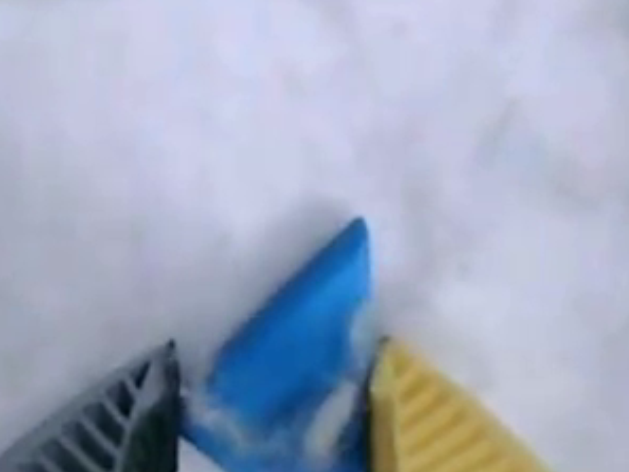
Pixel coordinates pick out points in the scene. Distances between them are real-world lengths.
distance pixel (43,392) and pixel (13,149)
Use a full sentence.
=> The estimated distance from pixel (13,149) to pixel (43,392) is 32 millimetres.
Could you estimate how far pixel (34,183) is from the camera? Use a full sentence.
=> The depth at pixel (34,183) is 114 millimetres.
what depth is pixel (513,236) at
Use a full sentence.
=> The z-distance from the camera to pixel (513,236) is 119 millimetres.
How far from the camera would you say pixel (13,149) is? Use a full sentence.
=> Measured from the camera, pixel (13,149) is 112 millimetres away.
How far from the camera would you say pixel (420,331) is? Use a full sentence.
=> Relative to the camera, pixel (420,331) sits at a depth of 122 millimetres.
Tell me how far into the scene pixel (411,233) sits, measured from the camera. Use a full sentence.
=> Pixel (411,233) appears at a camera distance of 118 millimetres.
